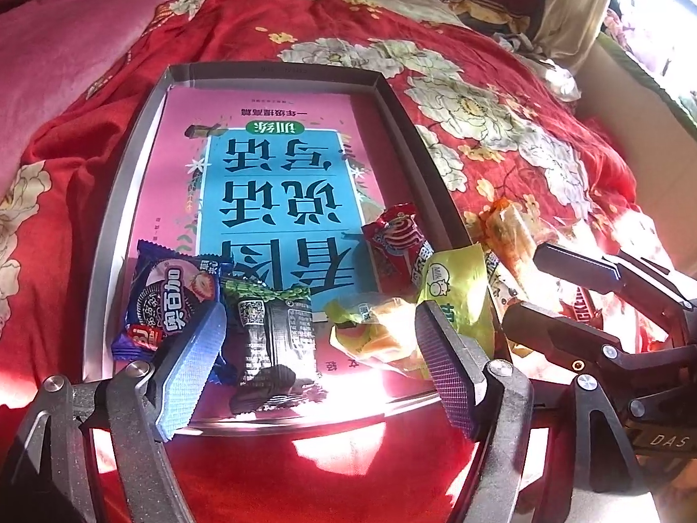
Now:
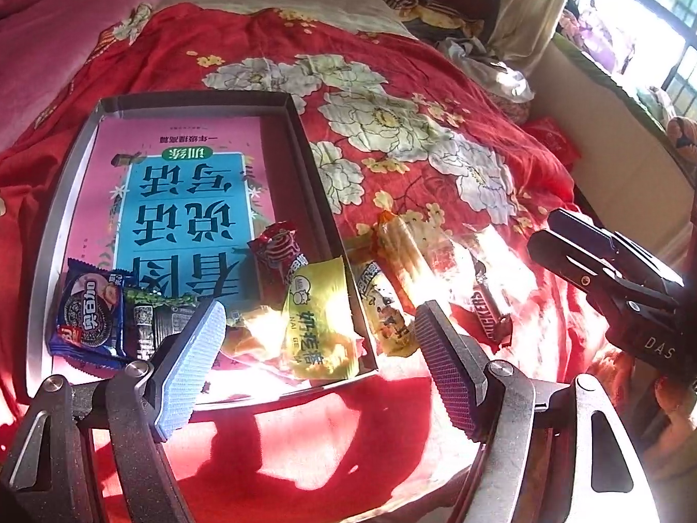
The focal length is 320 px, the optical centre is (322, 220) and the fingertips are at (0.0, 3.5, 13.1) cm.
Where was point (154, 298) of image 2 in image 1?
[260, 290]
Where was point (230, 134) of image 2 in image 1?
[320, 110]
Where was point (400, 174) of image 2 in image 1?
[496, 162]
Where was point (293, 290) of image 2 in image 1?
[430, 280]
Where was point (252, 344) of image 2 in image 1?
[385, 343]
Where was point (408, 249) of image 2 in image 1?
[523, 240]
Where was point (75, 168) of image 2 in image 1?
[142, 137]
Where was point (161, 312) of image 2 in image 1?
[274, 308]
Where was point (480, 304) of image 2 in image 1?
[578, 299]
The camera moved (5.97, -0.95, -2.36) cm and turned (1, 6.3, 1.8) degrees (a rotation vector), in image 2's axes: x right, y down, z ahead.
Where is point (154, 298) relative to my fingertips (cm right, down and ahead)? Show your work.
Same point in image 1: (260, 290)
Lens distortion: too large to triangulate
Depth ≈ 18.3 cm
Right of the camera ≈ -10.9 cm
Down from the camera ≈ 5.1 cm
From the fingertips = (right, down, depth) - fingertips = (-10.9, 5.1, 18.3) - (0.0, 3.5, 13.1) = (-10.9, 1.6, 5.2) cm
Between the fingers? no
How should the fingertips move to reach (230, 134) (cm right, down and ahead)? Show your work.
Same point in image 1: (320, 110)
Lens distortion: too large to triangulate
Depth ≈ 32.0 cm
Right of the camera ≈ -9.7 cm
Down from the camera ≈ -9.1 cm
From the fingertips = (right, down, depth) - fingertips = (-9.7, -9.1, 32.0) - (0.0, 3.5, 13.1) = (-9.7, -12.6, 18.9) cm
Between the fingers? no
